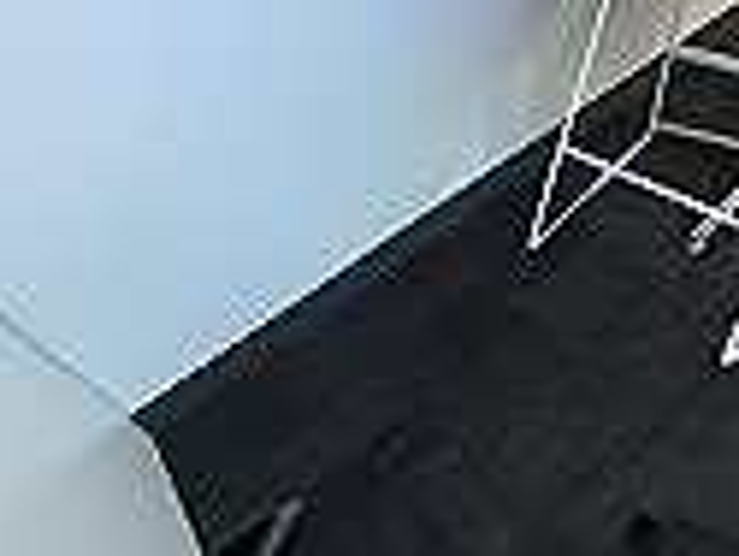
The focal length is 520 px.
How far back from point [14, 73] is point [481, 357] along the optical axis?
43.0cm
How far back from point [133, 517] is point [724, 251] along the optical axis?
30.3cm
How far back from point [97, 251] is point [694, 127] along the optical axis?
46.6cm
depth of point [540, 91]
136.6cm
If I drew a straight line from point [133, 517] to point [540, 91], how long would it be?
134.4cm
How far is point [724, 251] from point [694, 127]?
41.5cm
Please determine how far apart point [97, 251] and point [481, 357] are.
81.7cm
